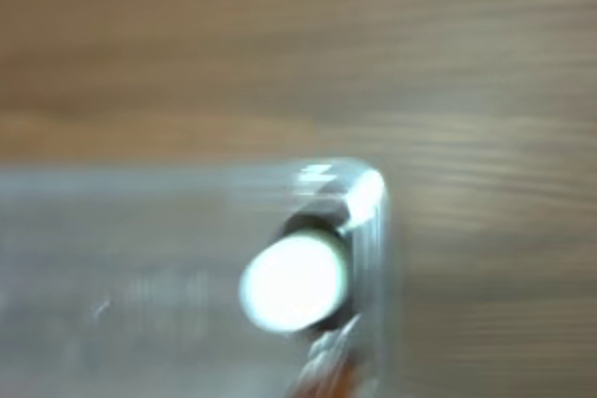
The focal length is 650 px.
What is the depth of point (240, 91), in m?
0.338
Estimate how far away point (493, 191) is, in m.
0.321
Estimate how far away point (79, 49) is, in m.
0.351
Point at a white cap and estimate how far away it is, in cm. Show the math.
Position in the image: (296, 276)
Edge pixels: (244, 308), (346, 256)
Size in pixels = sqrt((346 - 244)^2 + (308 - 256)^2) = 114 px
Actual size: about 3.8 cm
Distance = focal length * actual size / size in pixels = 650 * 3.8 / 114 = 21.7 cm
